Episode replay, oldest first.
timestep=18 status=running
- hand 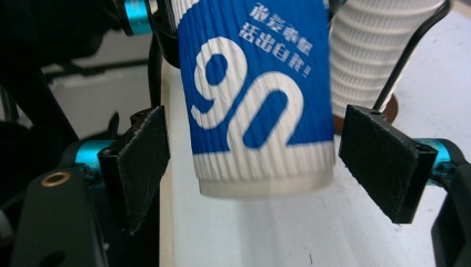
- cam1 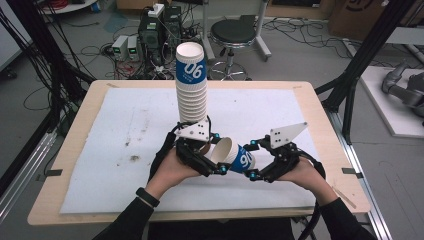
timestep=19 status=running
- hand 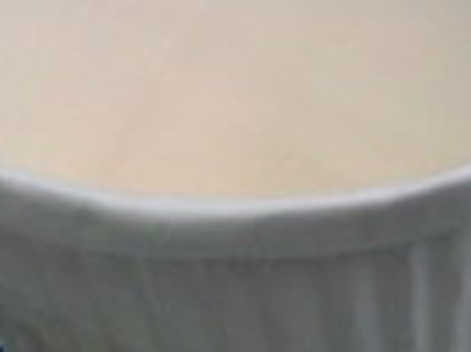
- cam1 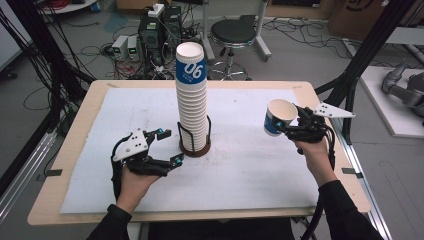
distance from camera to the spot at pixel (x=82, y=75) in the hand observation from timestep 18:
152.5 cm
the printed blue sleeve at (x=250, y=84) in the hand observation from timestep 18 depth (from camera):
9.4 cm
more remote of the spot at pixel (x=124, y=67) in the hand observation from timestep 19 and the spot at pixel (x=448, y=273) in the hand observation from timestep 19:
The spot at pixel (x=124, y=67) in the hand observation from timestep 19
